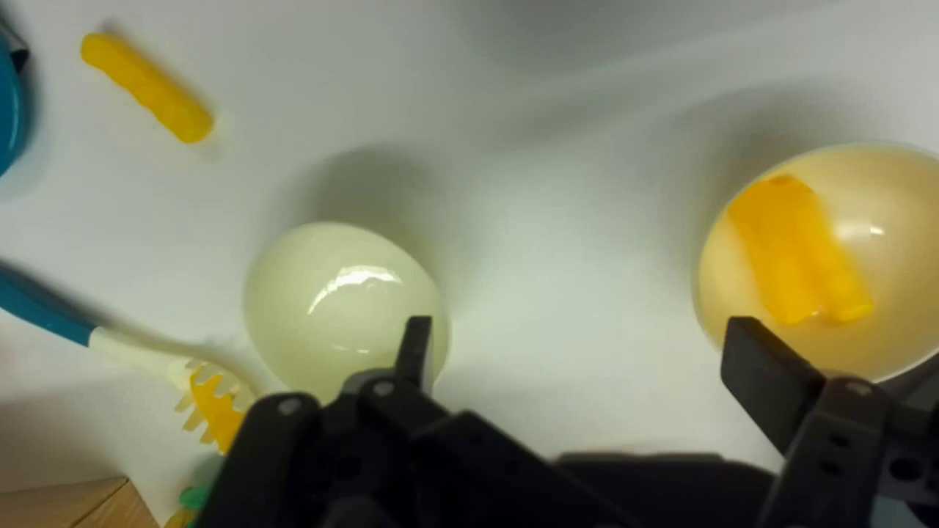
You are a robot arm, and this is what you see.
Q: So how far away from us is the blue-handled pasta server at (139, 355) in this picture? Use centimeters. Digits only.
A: 26.3
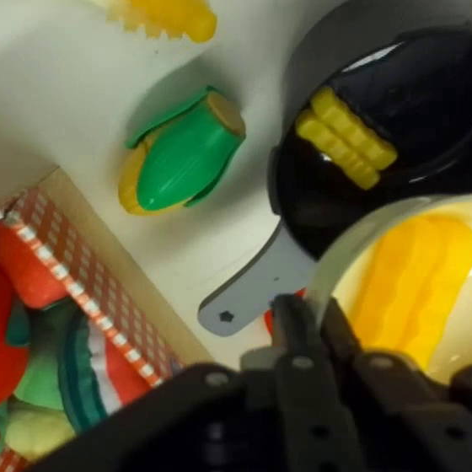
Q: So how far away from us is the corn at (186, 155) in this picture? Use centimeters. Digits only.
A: 29.0
